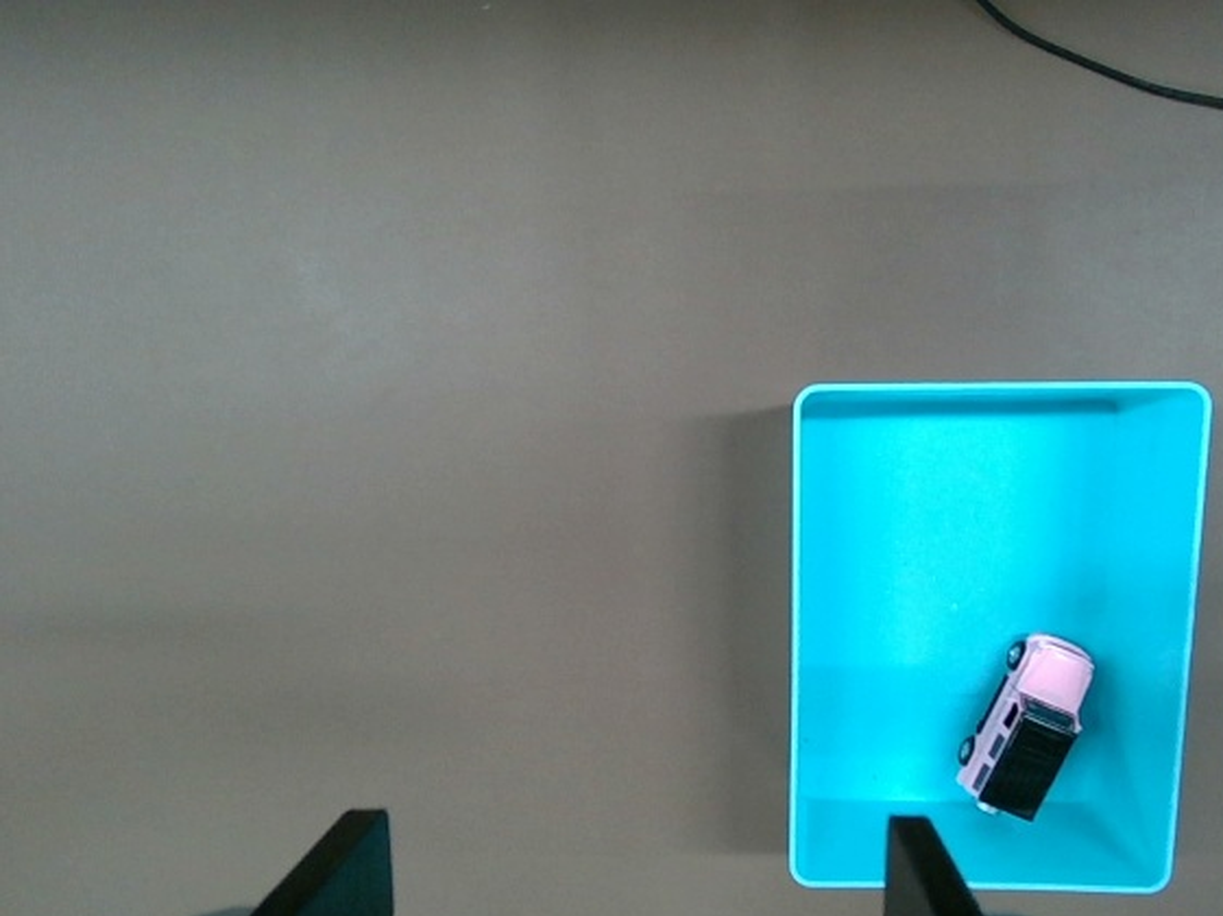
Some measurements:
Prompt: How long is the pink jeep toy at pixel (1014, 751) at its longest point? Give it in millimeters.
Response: 128 millimeters

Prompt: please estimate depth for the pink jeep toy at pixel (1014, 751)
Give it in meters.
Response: 0.564 meters

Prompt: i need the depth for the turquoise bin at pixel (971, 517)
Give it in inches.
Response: 24.2 inches

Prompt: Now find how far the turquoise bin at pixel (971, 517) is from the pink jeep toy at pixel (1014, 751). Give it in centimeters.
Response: 16.5 centimeters

